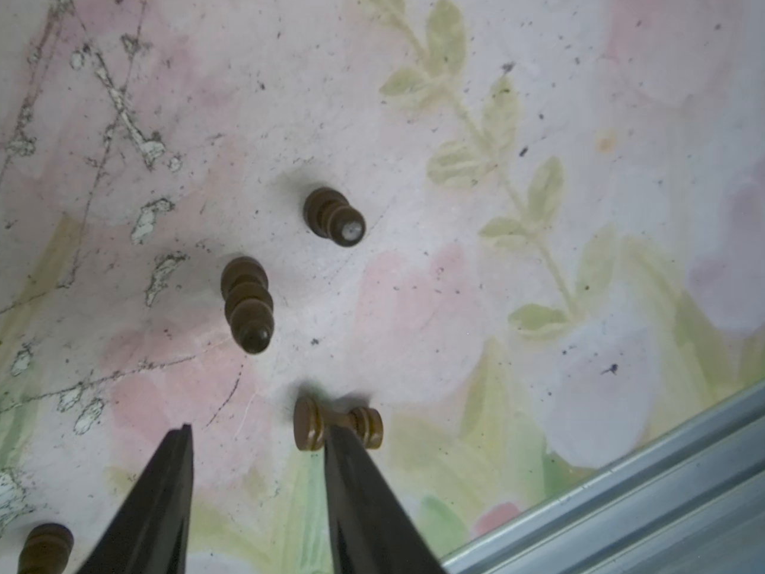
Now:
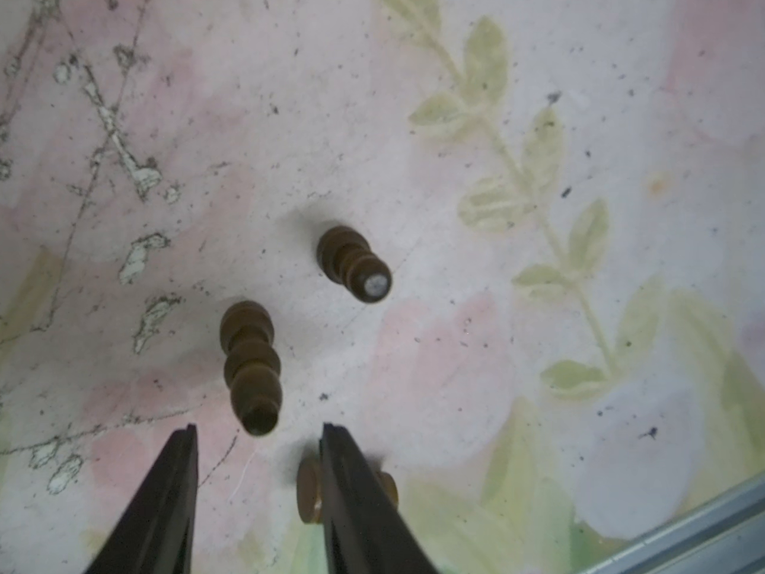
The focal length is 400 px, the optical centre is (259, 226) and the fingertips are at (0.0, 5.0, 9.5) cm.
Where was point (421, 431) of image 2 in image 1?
[403, 372]
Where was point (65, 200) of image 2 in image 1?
[82, 171]
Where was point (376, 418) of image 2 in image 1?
[363, 361]
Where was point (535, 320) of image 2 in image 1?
[501, 268]
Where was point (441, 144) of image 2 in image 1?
[409, 112]
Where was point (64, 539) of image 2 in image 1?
[89, 475]
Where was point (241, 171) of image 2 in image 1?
[234, 141]
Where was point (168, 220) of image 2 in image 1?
[172, 187]
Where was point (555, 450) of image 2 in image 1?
[525, 387]
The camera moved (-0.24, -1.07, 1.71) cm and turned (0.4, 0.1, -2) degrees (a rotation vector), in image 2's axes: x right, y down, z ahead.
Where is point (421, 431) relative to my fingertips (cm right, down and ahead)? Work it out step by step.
Same point in image 1: (403, 372)
Lens distortion: small
Corrected for the turn = (403, 372) rotated by (-0.4, -0.1, 2) degrees = (397, 380)
Parallax in y = 380 - 431 = -51 px
Pixels from centre = 380 - 226 = 154 px
Depth = (focal length × move down - pixels from centre × move ahead) / parallax = (400 × (-1.07) - 154 × 1.71) / (-51) = (-428 - 263.34) / (-51) = -691.34 / (-51) = 13.6 cm
Right of the camera ≈ 5.5 cm
Down from the camera ≈ 6.5 cm
Offset = (right, down, depth) - fingertips = (5.5, 6.5, 13.6) - (0.0, 5.0, 9.5) = (5.5, 1.5, 4.1) cm
Between the fingers? no
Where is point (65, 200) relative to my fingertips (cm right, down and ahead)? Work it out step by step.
Same point in image 1: (82, 171)
Lens distortion: small
Corrected for the turn = (82, 171) rotated by (-0.4, -0.1, 2) degrees = (83, 168)
Parallax in y = 168 - 200 = -32 px
Pixels from centre = 168 - 226 = -58 px
Depth = (focal length × move down - pixels from centre × move ahead) / parallax = (400 × (-1.07) - (-58) × 1.71) / (-32) = (-428 - (-99.18)) / (-32) = -328.82 / (-32) = 10.3 cm
Right of the camera = (x - centre x) × depth / focal length = (65 - 259) × 10.3 / 400 = -5.0 cm
Down from the camera = (y - centre y) × depth / focal length = (200 - 226) × 10.3 / 400 = -0.7 cm
Offset = (right, down, depth) - fingertips = (-5.0, -0.7, 10.3) - (0.0, 5.0, 9.5) = (-5.0, -5.7, 0.8) cm
Between the fingers? no
